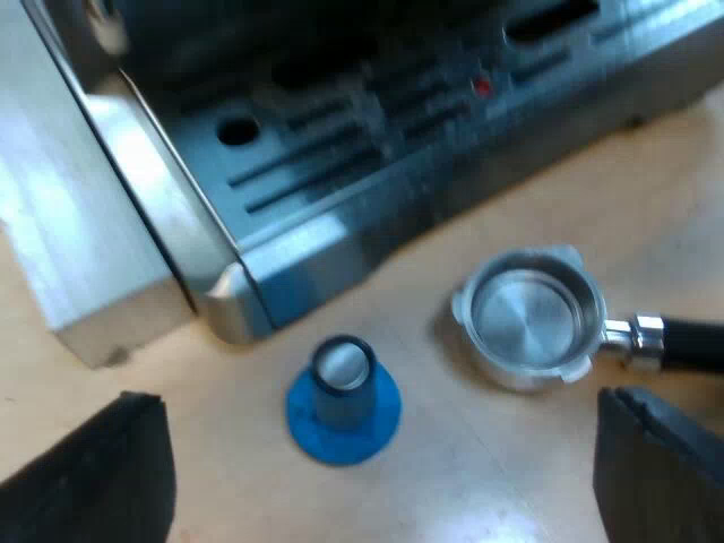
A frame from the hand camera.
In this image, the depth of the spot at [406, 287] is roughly 33.7 cm.
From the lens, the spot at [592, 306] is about 29.1 cm away.
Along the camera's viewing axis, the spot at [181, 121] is 30.8 cm out.
